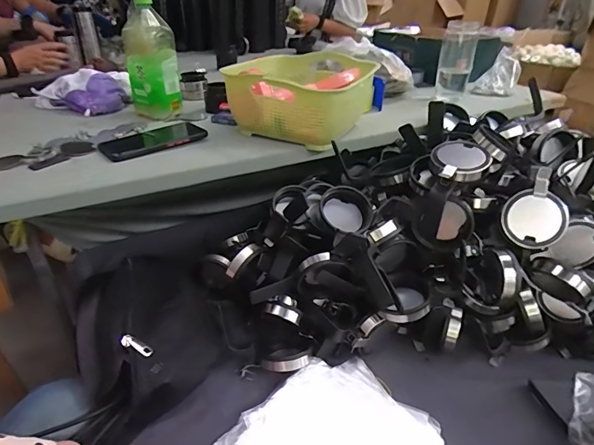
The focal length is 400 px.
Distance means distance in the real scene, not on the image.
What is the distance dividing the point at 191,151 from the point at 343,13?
1.82 metres

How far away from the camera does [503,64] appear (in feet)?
3.30

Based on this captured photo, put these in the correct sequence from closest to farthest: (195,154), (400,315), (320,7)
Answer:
(400,315) < (195,154) < (320,7)

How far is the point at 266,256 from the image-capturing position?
510 millimetres

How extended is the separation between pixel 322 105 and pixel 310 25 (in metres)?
1.93

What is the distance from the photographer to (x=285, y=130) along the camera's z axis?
0.66 meters

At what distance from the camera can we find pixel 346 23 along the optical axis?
215.0 cm

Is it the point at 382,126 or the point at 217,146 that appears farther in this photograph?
the point at 382,126

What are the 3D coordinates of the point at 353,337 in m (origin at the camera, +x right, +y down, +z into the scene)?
(0.068, 0.141, 0.492)

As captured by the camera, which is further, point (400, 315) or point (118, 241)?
point (118, 241)

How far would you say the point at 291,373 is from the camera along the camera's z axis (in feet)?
1.56

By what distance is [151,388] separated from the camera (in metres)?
0.43

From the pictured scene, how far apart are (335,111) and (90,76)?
55.2 cm

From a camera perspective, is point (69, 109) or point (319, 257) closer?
point (319, 257)

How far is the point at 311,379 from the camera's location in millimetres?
473

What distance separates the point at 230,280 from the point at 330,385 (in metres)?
0.22

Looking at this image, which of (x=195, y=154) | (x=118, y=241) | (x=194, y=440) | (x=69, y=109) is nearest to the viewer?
(x=194, y=440)

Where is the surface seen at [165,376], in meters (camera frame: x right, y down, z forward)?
(-0.147, 0.173, 0.439)

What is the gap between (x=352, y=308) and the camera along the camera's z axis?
521mm

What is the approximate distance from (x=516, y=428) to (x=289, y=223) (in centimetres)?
35.1

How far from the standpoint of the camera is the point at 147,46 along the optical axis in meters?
0.79

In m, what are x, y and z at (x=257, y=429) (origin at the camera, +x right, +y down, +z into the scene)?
(-0.042, 0.222, 0.423)

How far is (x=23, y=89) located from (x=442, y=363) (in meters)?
1.10
